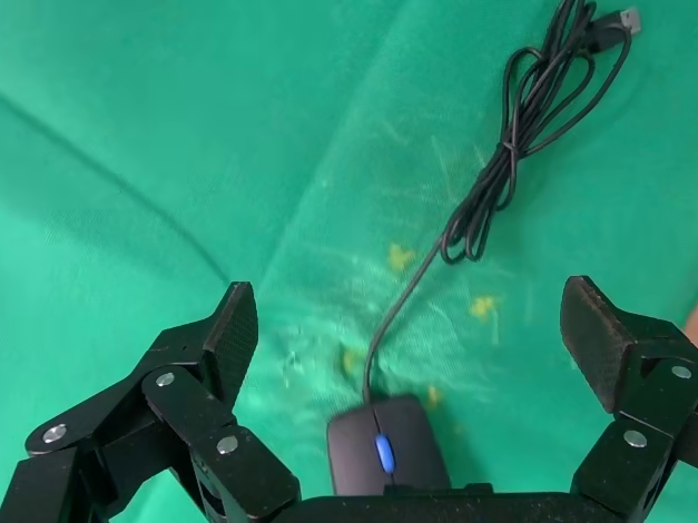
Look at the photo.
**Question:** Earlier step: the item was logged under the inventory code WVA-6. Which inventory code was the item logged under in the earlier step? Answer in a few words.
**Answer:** Inventory code WVA-6

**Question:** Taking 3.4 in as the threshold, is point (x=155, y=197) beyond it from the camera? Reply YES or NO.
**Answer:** YES.

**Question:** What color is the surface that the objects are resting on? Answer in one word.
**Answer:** Green

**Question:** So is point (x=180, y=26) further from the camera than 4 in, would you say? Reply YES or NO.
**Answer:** YES.

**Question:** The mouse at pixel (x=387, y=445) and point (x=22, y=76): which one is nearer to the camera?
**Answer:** Point (x=22, y=76).

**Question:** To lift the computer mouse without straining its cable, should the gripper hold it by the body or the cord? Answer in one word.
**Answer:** Body

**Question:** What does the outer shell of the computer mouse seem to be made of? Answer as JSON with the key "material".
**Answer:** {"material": "plastic"}

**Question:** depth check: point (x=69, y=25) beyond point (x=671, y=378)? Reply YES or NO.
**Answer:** YES.

